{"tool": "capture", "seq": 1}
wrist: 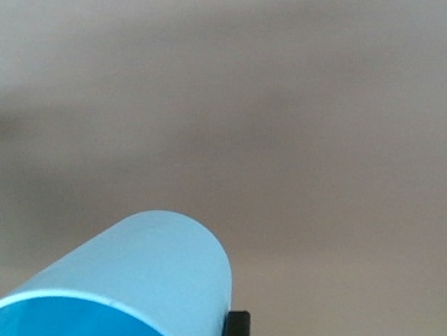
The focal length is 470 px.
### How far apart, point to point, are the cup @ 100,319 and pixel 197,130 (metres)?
0.360

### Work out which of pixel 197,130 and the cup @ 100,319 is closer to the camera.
cup @ 100,319

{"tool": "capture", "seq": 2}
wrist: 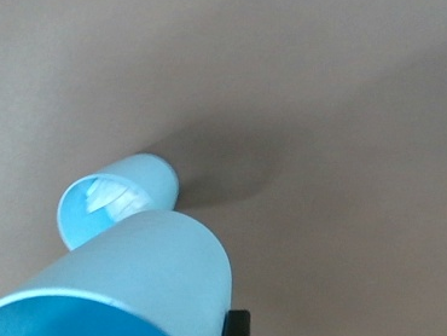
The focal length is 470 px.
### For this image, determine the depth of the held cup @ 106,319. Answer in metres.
0.186

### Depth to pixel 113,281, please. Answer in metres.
0.120

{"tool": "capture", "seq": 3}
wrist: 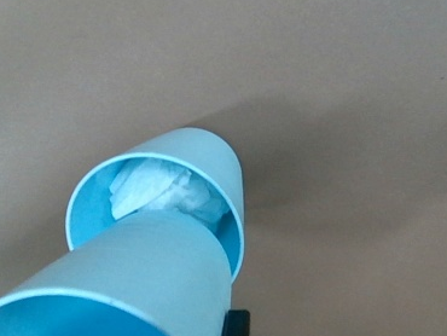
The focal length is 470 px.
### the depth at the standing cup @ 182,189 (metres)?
0.212

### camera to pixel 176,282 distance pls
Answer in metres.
0.131

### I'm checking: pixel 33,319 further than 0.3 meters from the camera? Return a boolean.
False

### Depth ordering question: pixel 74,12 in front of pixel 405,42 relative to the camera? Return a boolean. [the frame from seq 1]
False

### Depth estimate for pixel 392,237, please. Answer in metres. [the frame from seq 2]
0.385

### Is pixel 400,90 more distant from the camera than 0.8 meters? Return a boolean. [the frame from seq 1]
False

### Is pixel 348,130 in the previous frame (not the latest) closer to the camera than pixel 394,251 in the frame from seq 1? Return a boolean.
True

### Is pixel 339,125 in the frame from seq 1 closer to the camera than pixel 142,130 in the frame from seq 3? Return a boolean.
False

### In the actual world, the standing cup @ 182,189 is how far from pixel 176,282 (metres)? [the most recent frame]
0.084

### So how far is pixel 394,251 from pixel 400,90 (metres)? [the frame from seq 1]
0.191

